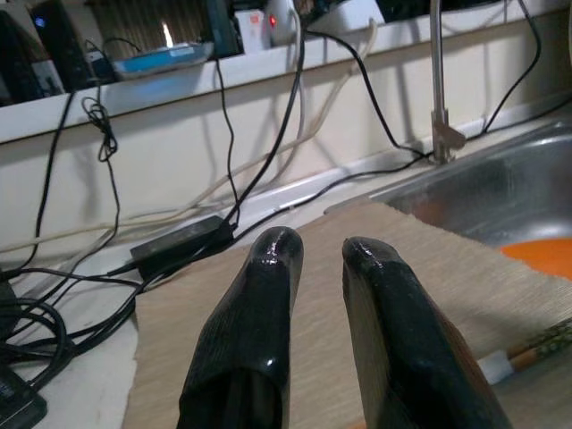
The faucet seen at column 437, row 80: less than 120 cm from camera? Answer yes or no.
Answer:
yes
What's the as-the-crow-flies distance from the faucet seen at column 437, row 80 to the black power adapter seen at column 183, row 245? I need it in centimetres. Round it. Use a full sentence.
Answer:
The faucet seen at column 437, row 80 and the black power adapter seen at column 183, row 245 are 48 cm apart.
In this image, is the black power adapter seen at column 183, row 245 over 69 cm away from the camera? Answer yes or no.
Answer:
no
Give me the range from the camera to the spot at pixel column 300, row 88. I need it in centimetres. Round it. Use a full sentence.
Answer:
Looking through the camera, the spot at pixel column 300, row 88 is about 53 cm away.
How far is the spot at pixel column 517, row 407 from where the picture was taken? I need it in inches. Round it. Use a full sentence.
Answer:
From where the picture was taken, the spot at pixel column 517, row 407 is about 8 in away.
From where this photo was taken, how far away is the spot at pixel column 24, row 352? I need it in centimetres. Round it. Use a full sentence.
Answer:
The z-distance from the camera to the spot at pixel column 24, row 352 is 33 cm.
